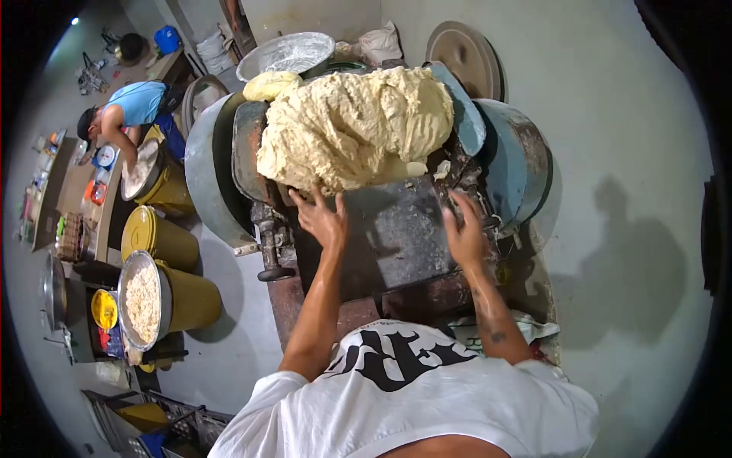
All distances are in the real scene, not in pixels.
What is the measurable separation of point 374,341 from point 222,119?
2.308 feet

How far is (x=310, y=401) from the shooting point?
0.188 m

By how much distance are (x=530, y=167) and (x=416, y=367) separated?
54.3 centimetres

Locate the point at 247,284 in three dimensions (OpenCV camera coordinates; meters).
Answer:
(-0.791, 0.329, 1.444)

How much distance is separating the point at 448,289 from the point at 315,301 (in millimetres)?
436

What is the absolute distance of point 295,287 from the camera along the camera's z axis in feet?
2.224

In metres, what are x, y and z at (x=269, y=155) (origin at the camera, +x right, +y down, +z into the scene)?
(-0.208, -0.182, 0.476)

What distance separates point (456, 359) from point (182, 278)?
1445 millimetres

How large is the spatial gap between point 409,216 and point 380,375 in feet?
2.940

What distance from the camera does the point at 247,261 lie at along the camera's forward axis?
1.456 m

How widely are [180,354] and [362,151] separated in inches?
88.04

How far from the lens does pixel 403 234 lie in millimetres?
1066

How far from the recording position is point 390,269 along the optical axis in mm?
1048

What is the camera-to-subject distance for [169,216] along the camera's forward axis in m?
1.519

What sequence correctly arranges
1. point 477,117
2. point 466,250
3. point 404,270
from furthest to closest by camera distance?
point 404,270 → point 477,117 → point 466,250

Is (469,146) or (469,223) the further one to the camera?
(469,146)

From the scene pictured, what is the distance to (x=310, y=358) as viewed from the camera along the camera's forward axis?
37.1 centimetres

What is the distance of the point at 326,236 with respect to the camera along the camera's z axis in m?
0.493

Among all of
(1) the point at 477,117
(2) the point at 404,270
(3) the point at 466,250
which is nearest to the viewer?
(3) the point at 466,250

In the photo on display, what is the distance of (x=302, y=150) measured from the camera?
43.7 centimetres

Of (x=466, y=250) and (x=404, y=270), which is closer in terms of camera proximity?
(x=466, y=250)

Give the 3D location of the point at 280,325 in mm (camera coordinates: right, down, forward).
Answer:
(-247, 269, 640)
